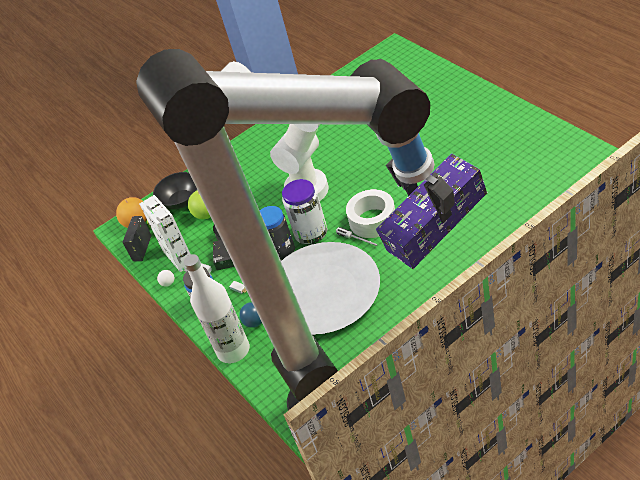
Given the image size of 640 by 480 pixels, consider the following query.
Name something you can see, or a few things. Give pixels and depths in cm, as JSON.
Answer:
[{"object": "bowl", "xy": [175, 190], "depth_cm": 234.5}]

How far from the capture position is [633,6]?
402.3 cm

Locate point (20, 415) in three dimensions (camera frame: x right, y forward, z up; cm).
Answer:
(-106.9, 314.4, -62.6)

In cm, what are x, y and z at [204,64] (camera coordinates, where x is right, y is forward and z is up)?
(-57.9, 441.8, 88.0)

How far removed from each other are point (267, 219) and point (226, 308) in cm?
28.7

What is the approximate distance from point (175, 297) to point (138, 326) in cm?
128.6

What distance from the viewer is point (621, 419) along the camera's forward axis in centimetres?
262.3

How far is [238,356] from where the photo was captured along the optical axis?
6.284ft

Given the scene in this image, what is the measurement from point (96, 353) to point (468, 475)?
1.651m

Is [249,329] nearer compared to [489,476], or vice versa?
[249,329]

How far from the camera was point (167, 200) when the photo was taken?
7.630 ft

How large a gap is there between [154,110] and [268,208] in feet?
2.883

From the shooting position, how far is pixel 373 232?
207.8 cm

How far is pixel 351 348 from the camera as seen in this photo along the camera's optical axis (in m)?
1.886

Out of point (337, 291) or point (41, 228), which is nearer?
point (337, 291)

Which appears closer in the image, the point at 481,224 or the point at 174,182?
the point at 481,224

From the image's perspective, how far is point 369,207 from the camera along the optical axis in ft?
7.056

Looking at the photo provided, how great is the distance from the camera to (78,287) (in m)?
3.524
